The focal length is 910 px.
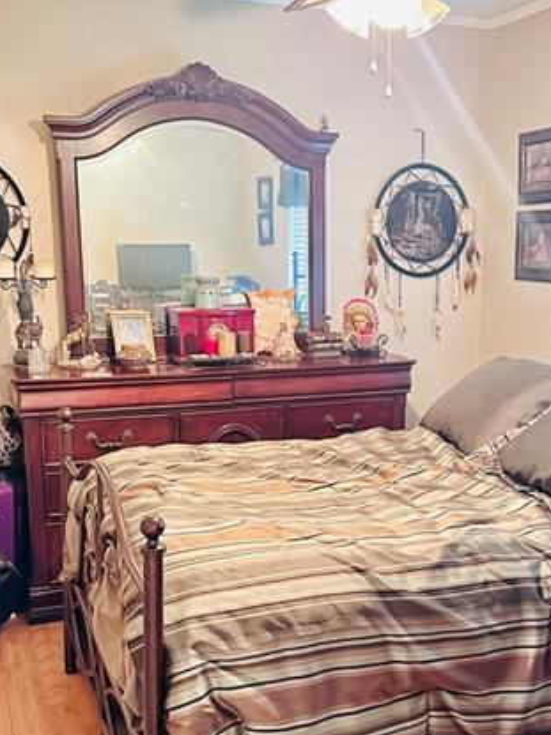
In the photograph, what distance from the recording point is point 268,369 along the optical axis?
12.8ft

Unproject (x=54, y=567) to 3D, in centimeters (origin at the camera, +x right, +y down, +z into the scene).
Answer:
(-87, 79, 361)

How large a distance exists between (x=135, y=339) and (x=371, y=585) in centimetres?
214

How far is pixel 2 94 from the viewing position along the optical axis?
12.8ft

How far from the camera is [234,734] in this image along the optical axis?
1903 millimetres

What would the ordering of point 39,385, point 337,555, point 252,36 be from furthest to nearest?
point 252,36, point 39,385, point 337,555

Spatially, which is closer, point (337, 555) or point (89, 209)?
point (337, 555)

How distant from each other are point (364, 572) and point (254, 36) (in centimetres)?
292

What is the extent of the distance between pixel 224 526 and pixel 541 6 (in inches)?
120

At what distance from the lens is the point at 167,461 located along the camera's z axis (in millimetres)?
3041

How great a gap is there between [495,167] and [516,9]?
73cm

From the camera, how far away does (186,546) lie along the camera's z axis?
220cm

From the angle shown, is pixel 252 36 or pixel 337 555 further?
pixel 252 36

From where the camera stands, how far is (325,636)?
200 centimetres

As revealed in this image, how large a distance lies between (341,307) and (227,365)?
82cm

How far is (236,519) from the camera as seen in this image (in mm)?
2432

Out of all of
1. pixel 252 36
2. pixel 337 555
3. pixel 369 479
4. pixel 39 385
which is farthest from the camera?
pixel 252 36

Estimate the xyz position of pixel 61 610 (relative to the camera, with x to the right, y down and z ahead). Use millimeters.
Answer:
(-848, 968, 3641)

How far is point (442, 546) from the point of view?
2218mm

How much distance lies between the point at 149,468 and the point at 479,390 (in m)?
1.23

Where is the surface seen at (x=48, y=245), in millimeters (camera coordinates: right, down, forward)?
(-956, -514, 3991)

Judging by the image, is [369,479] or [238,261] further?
[238,261]

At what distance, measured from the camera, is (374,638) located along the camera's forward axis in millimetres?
2031
